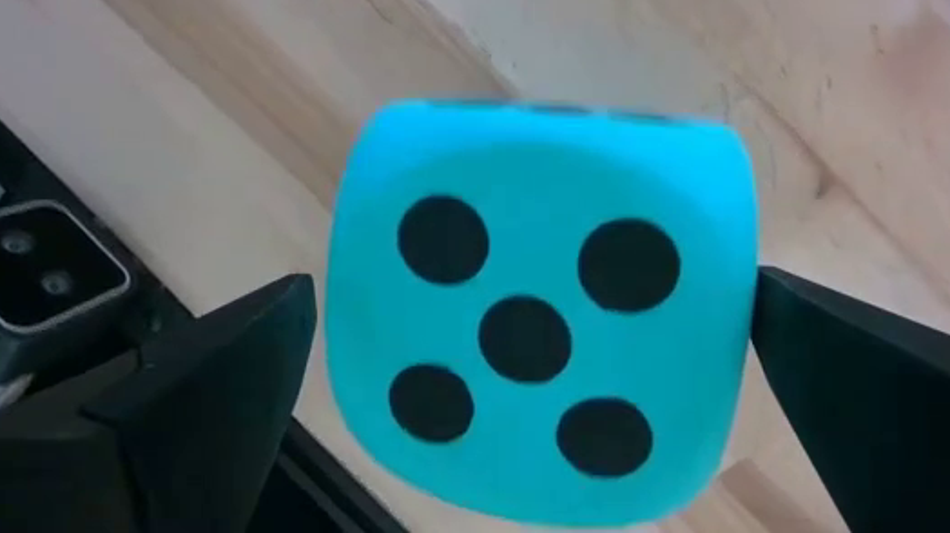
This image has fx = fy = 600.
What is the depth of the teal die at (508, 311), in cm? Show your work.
Physical size ≈ 7.6 cm
Edges: (326, 297), (749, 331)
Apparent size = √((749 − 326)² + (331 − 297)²) = 424 px
Depth = focal length × physical size / apparent size = 600 × 7.6 / 424 = 10.8 cm
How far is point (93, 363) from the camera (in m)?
0.23
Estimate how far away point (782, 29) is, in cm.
16.2
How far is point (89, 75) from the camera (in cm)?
21.0
